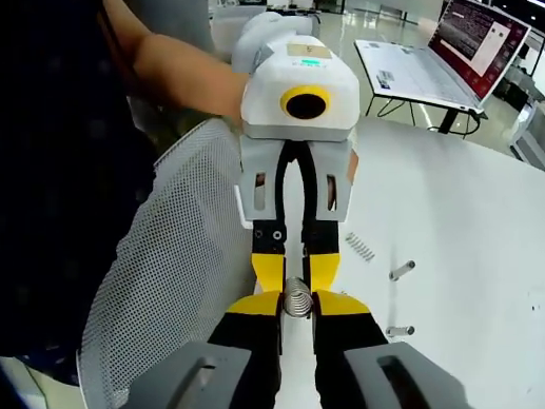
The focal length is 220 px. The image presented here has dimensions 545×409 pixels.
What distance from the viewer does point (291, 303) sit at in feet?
0.365

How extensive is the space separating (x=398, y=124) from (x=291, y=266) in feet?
1.475

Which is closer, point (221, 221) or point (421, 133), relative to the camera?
point (221, 221)

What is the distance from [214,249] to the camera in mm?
285

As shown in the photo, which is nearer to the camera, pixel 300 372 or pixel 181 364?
pixel 181 364

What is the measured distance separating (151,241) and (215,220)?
0.096m

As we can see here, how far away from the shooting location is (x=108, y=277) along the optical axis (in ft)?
0.519

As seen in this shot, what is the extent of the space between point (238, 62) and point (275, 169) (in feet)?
0.250

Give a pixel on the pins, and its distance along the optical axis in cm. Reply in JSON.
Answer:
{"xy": [402, 271], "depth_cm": 25.2}

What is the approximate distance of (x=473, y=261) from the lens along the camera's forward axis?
10.63 inches

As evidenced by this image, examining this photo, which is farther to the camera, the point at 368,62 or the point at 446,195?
the point at 368,62

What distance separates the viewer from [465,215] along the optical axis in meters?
0.324

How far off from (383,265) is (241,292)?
0.709 ft

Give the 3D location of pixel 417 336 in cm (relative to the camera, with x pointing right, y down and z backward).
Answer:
(20.2, 19.5, -22.8)

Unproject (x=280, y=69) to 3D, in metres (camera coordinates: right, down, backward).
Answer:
(0.003, -0.068, -0.098)

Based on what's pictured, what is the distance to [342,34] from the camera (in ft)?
9.852

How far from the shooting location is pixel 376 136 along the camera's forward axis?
0.456 m

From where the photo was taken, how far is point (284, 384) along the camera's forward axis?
0.716 feet
